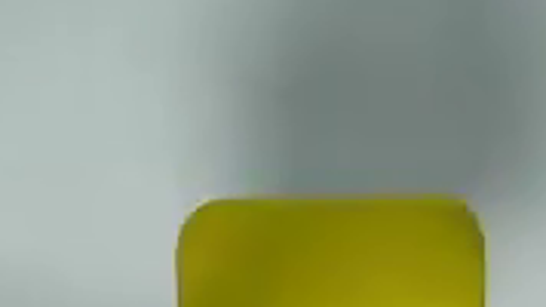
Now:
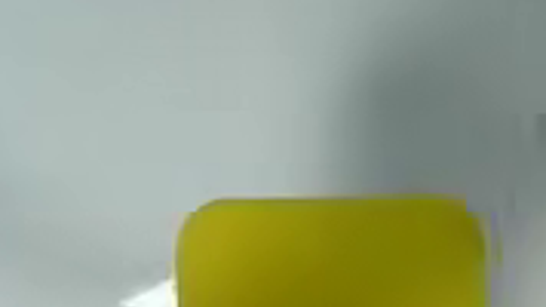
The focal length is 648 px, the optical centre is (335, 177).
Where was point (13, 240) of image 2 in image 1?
[144, 38]
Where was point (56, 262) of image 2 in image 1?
[200, 39]
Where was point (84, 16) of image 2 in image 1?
out of view
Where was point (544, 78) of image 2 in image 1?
out of view
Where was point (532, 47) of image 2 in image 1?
out of view
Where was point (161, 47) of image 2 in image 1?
out of view
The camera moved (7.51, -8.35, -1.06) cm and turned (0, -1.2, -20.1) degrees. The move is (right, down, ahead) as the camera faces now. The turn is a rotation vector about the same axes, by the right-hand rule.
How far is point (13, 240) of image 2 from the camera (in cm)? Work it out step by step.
In image 1: (144, 38)
Lens distortion: too large to triangulate
Estimated depth ~ 20.7 cm
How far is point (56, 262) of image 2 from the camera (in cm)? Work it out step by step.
In image 1: (200, 39)
Lens distortion: too large to triangulate
Estimated depth ~ 20.7 cm
